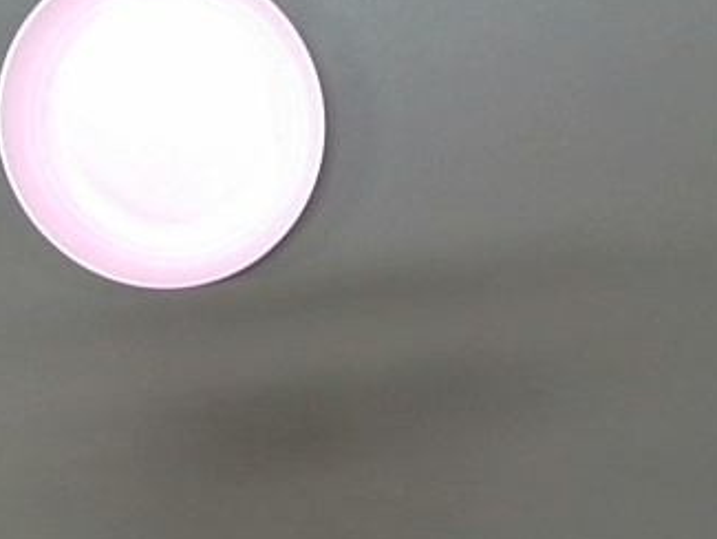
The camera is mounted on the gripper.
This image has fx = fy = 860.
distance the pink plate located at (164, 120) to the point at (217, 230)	0.074 m.
